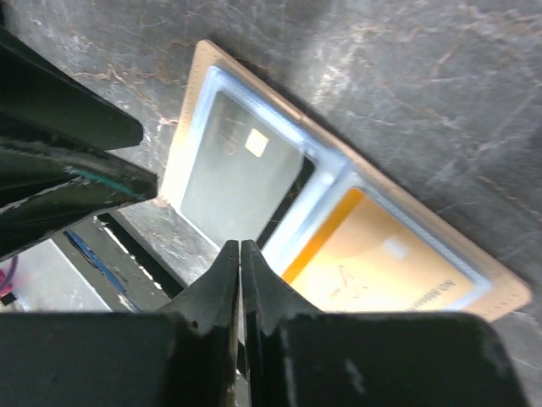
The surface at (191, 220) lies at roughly 8.5 in from the camera.
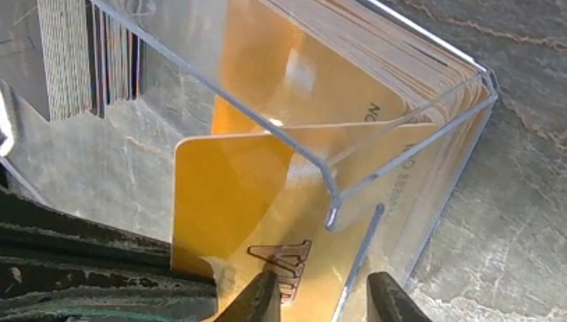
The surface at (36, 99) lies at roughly 9.1 in from the camera.
